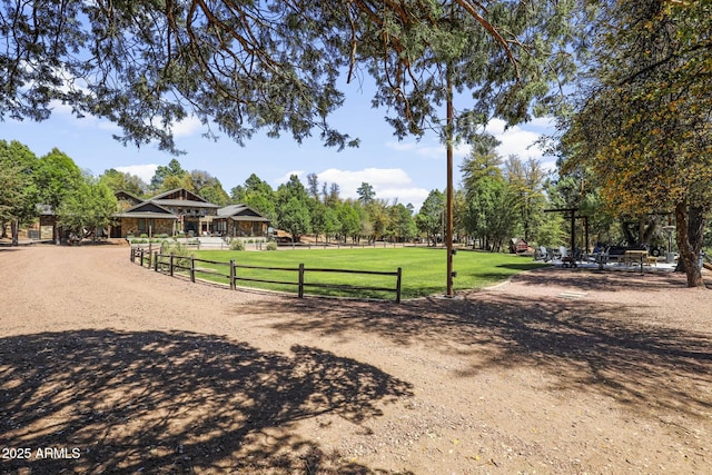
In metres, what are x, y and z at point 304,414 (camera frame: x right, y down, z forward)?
(-0.60, 2.06, 4.06)

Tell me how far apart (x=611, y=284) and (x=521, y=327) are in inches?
381

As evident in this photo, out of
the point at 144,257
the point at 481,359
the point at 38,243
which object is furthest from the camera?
the point at 38,243

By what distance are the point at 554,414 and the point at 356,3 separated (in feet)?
20.0

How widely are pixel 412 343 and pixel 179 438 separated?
4429 mm

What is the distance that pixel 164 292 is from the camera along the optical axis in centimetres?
1202

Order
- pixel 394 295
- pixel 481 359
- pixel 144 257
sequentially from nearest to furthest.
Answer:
pixel 481 359, pixel 394 295, pixel 144 257

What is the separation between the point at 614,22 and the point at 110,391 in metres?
11.2

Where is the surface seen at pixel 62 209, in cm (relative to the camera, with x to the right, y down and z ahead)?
(-3444, -327, 4091)

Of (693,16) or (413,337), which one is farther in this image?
(413,337)

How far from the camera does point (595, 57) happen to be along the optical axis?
25.5 feet

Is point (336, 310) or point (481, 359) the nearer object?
point (481, 359)

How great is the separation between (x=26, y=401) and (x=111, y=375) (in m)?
0.92

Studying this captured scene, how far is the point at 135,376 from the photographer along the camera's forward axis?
16.1 feet

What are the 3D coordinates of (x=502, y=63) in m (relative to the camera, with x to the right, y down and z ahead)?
(2.55, -3.03, 6.07)

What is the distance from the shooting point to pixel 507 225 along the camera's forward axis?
1780 inches

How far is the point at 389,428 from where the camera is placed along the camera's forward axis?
3.81 metres

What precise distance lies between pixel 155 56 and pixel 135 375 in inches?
219

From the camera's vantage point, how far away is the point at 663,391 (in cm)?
476

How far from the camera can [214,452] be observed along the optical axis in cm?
331

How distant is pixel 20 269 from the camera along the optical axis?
59.3ft

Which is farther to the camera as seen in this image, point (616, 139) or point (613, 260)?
point (613, 260)

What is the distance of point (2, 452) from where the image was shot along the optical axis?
3195mm
